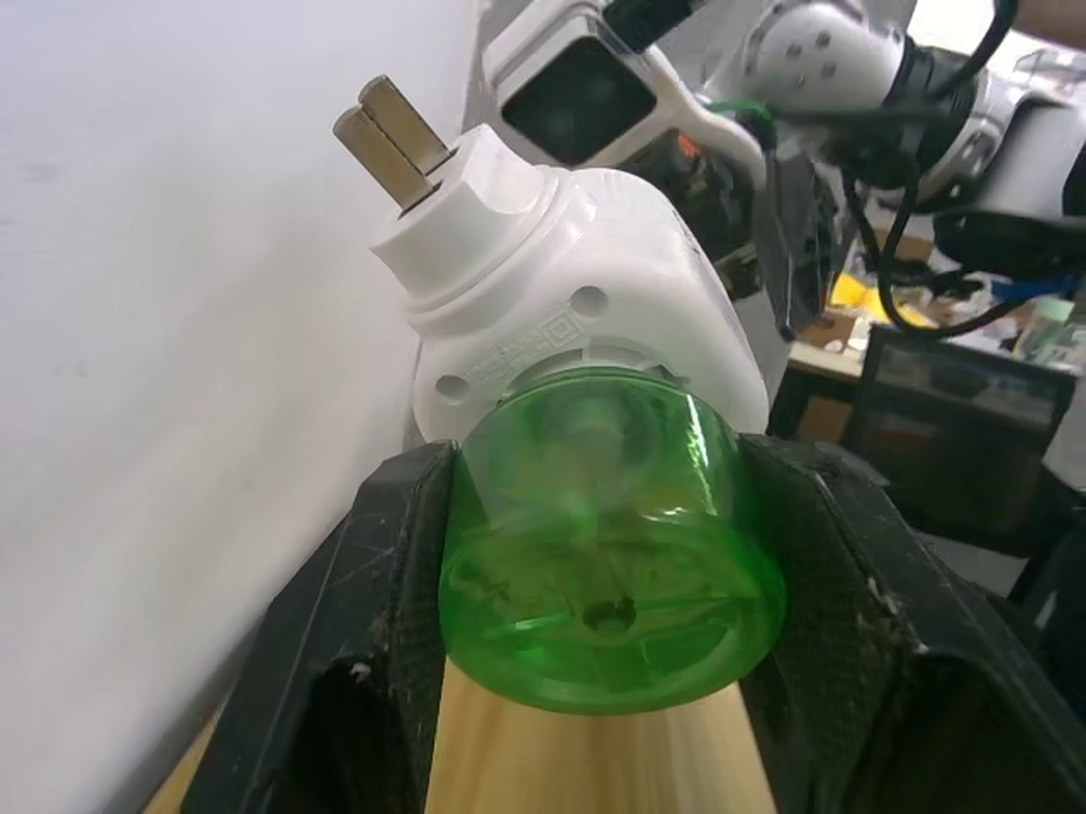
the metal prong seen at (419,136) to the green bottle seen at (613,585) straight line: 84 mm
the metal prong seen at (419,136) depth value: 117 mm
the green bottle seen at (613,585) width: 37 mm
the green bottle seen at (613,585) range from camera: 80 mm
